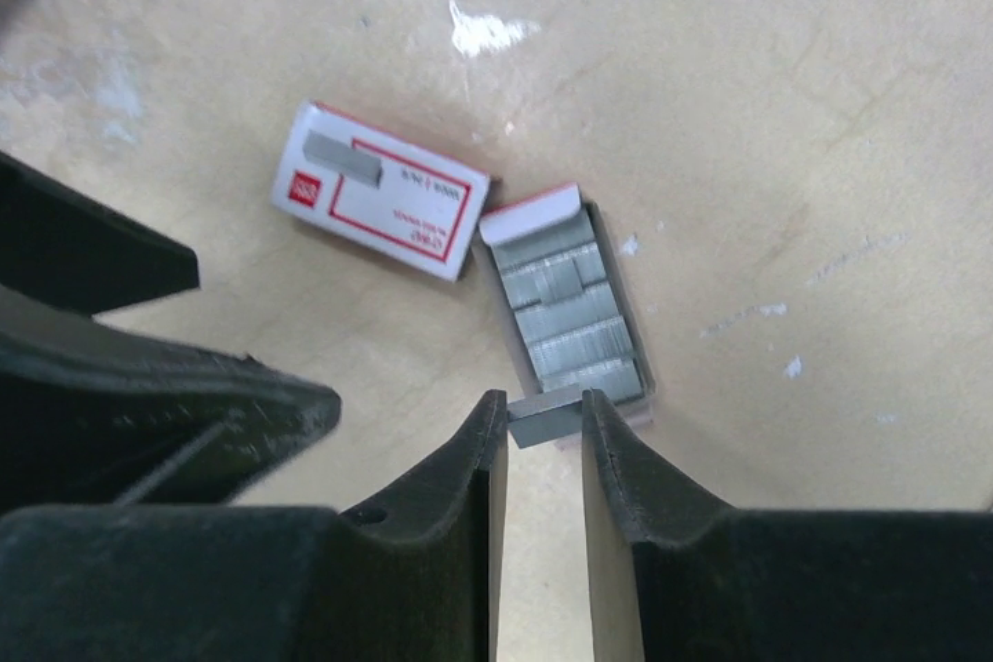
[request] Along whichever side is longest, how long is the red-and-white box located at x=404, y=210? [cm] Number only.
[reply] 6.8
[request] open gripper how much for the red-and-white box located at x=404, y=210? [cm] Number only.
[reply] 3.6
